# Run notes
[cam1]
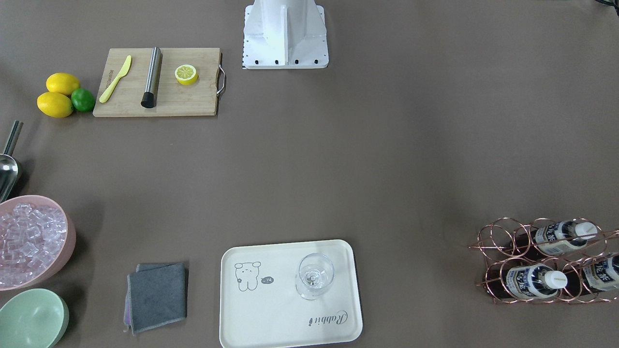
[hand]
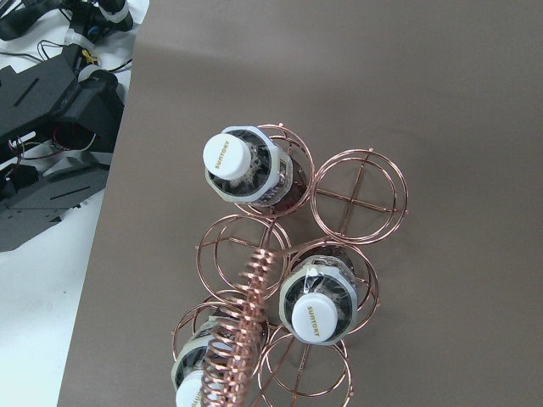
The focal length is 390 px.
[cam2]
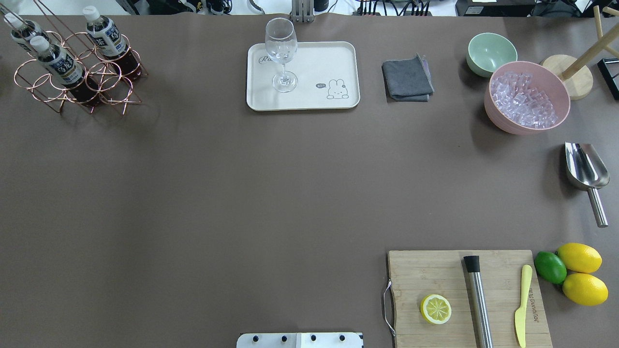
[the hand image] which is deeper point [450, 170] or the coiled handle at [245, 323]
point [450, 170]
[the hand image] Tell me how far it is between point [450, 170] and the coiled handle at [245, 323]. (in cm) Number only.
30
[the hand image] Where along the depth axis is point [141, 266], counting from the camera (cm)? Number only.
51
